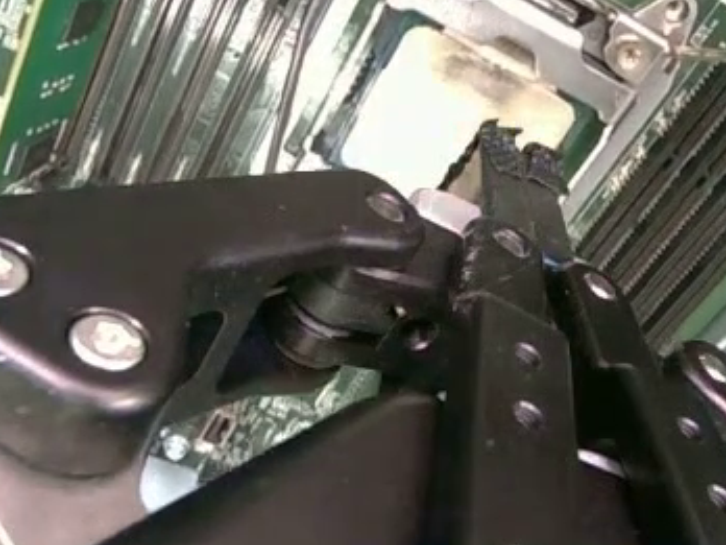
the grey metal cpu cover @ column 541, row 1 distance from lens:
16.8 centimetres.
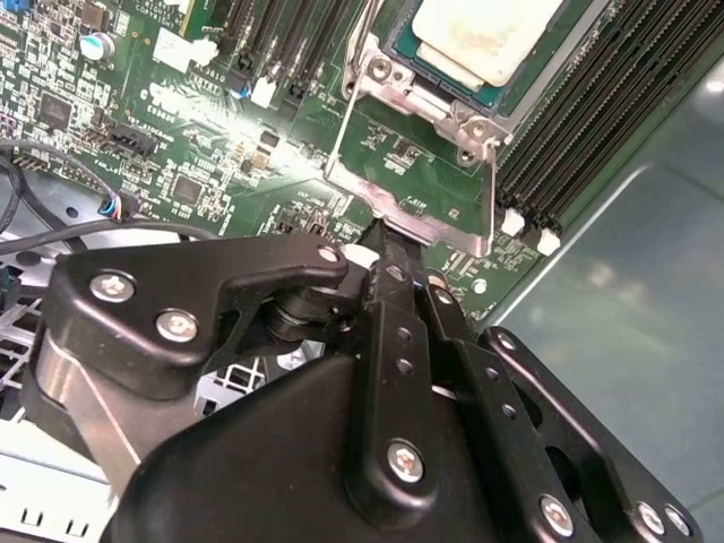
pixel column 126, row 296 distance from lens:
6.9 centimetres.
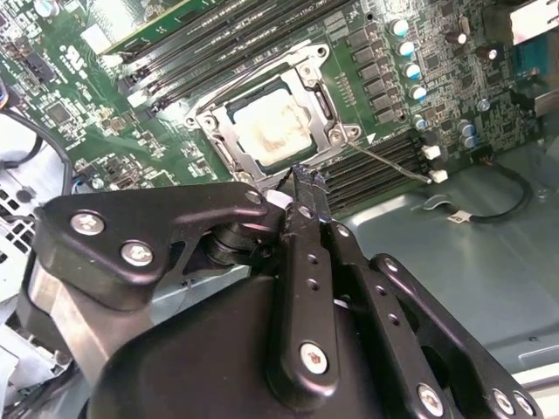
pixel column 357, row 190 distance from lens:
25.6 centimetres.
